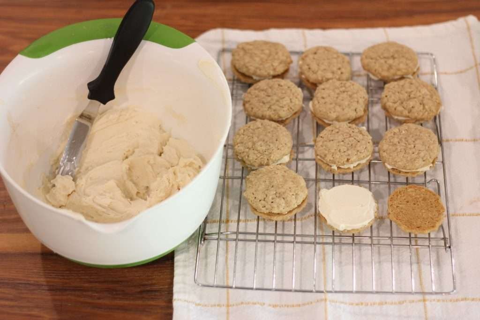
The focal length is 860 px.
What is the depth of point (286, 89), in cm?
98.5
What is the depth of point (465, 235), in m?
0.902
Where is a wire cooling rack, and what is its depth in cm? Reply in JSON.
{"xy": [305, 233], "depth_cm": 90.5}
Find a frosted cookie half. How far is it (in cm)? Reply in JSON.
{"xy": [347, 208], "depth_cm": 88.7}
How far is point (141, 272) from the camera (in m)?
0.876
